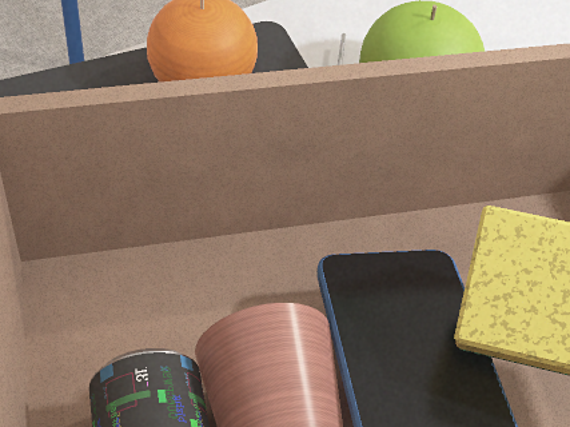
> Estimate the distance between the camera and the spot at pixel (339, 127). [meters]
The z-distance from the camera to the spot at pixel (339, 127) is 0.541 metres.
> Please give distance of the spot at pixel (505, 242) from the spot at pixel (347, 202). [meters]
The spot at pixel (505, 242) and the spot at pixel (347, 202) sit about 0.143 metres from each other.
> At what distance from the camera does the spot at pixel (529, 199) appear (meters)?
In camera coordinates, the spot at pixel (529, 199) has a depth of 0.626 metres.
